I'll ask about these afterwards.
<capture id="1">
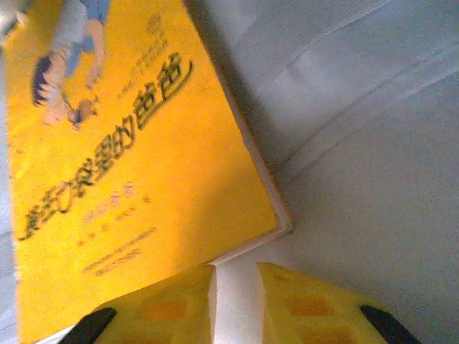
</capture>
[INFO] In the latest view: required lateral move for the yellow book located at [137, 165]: Left
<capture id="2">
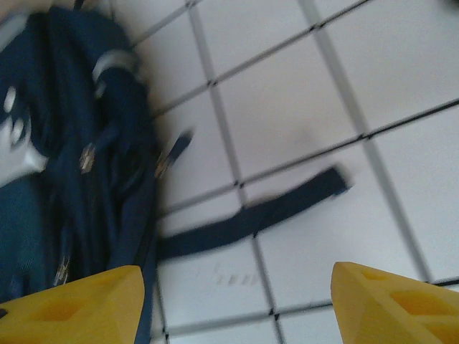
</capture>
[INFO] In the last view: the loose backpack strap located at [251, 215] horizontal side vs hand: Right
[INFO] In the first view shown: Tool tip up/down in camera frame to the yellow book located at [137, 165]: Up
